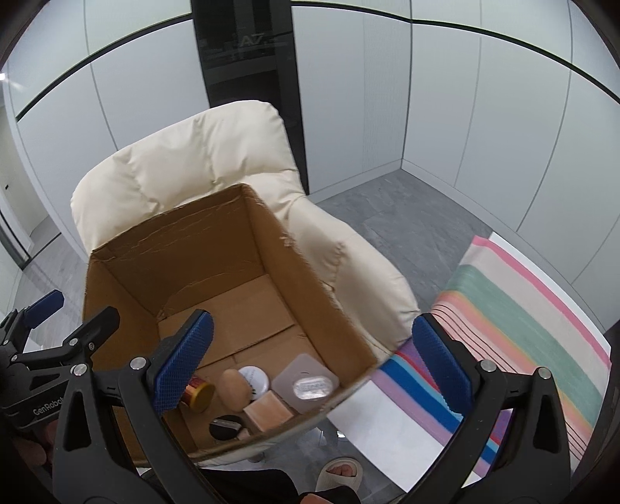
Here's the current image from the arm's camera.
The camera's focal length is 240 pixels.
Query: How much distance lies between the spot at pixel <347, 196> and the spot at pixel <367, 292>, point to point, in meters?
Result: 1.065 meters
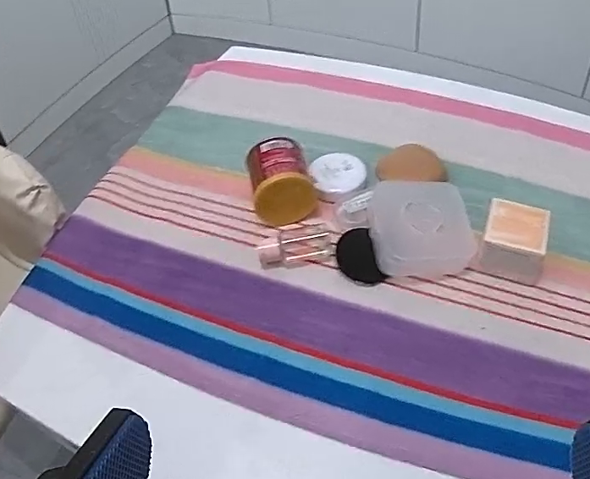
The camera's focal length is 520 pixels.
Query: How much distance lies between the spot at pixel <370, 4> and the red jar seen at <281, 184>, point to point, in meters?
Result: 1.090 meters
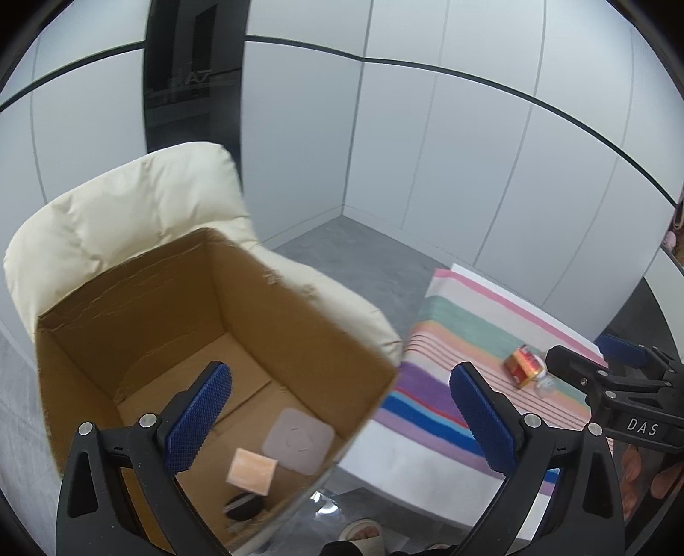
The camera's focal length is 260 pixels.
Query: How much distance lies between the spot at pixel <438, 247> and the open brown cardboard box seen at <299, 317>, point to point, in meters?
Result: 1.325 meters
